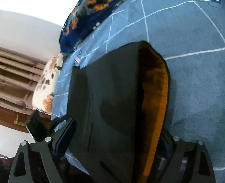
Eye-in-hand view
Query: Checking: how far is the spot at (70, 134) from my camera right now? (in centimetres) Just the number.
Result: 8.4
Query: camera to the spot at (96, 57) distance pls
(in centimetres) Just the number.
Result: 26.9
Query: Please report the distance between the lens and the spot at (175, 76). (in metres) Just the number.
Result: 0.097
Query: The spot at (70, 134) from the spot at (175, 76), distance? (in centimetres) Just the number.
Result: 13.2
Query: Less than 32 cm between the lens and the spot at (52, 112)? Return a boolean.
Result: false
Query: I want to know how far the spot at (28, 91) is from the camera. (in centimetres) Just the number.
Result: 93.3
